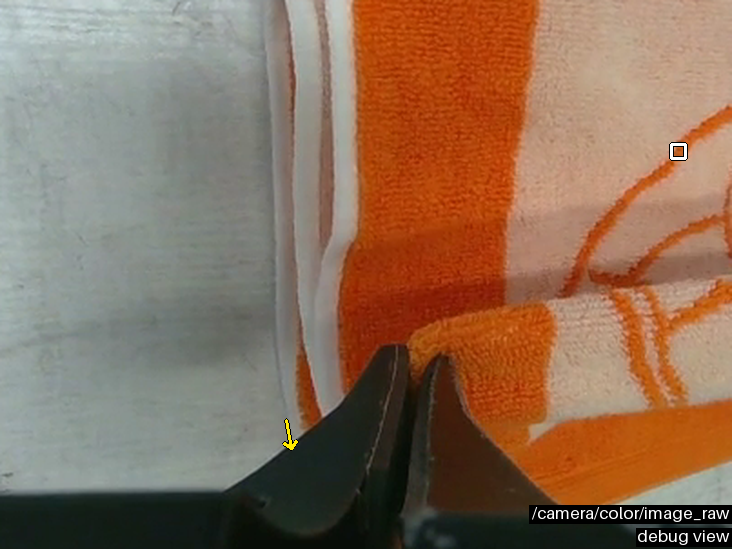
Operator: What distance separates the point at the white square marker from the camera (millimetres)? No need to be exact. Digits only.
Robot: 203
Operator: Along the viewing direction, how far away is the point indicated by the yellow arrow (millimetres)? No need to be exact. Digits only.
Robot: 94
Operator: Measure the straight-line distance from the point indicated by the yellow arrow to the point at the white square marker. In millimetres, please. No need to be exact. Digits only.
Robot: 161
